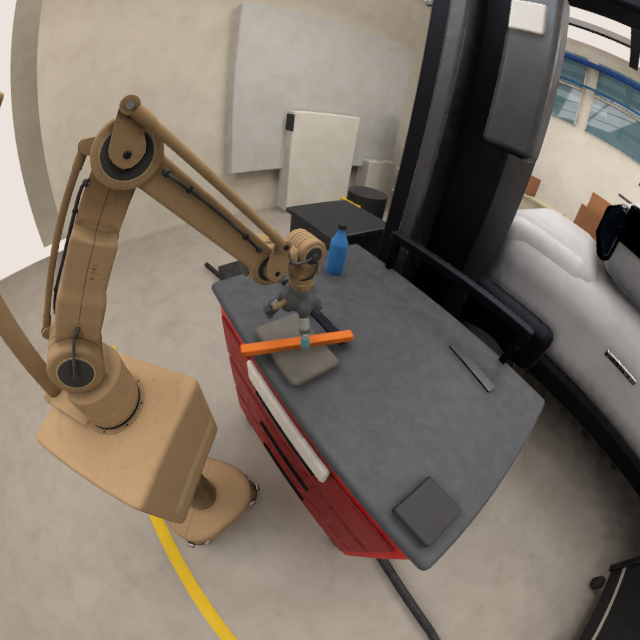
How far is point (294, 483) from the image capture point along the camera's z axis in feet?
3.692

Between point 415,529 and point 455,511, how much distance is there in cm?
11.1

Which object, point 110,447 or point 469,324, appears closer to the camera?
point 110,447

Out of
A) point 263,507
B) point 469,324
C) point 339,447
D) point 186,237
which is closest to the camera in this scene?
point 339,447

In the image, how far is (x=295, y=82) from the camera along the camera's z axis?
2766mm

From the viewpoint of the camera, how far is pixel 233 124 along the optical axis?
2.781m

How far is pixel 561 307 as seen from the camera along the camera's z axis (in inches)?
46.52

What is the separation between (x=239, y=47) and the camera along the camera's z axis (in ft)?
6.754

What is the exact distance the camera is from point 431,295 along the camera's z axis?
1423 millimetres

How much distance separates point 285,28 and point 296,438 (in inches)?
167.08

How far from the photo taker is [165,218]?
3267 mm

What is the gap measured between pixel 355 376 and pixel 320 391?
0.115m

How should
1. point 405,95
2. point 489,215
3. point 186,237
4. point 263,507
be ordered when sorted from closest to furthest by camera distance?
1. point 489,215
2. point 263,507
3. point 186,237
4. point 405,95

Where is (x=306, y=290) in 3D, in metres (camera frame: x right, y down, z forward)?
(-0.031, -0.069, 0.645)

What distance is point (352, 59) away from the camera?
284.1 centimetres

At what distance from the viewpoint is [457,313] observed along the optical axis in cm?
167.1

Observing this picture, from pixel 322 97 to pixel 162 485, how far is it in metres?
4.465

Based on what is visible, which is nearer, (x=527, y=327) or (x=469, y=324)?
(x=527, y=327)

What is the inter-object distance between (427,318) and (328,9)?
4.646 metres

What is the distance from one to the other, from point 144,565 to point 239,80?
14.787 feet

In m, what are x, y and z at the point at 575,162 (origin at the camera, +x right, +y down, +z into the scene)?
(4.262, -2.627, 2.688)

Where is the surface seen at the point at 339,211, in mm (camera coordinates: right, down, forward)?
(158, -880, 2139)

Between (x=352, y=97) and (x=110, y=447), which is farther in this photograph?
(x=352, y=97)
